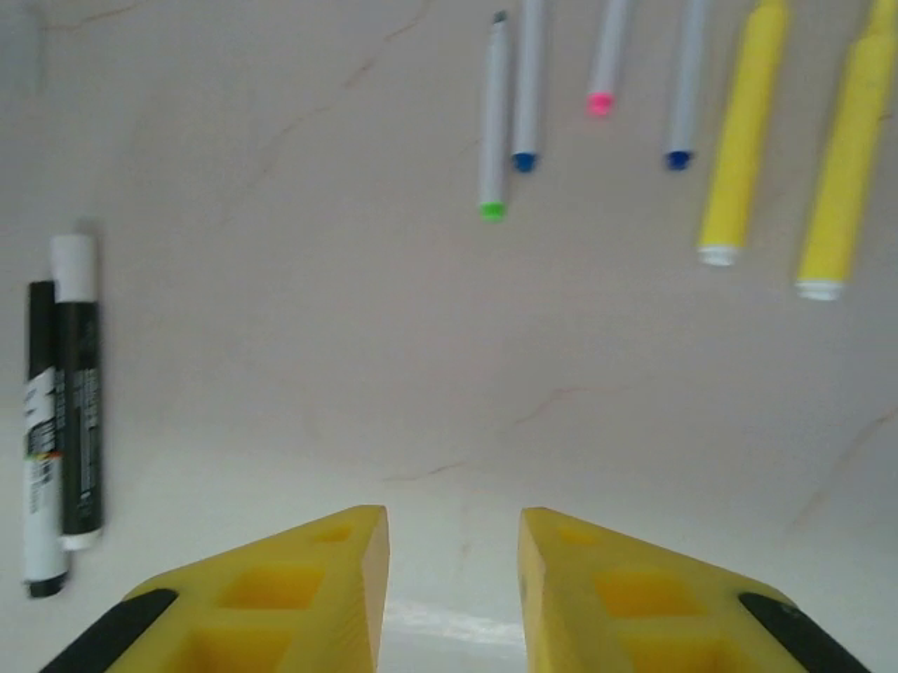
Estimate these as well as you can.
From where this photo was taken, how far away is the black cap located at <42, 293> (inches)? Looks like 9.9 inches.
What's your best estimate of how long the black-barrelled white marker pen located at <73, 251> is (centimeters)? My estimate is 14.4 centimeters.
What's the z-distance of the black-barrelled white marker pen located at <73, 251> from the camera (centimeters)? The depth is 25.0 centimeters.
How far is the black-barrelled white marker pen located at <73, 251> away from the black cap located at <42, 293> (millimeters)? Around 25 millimeters.
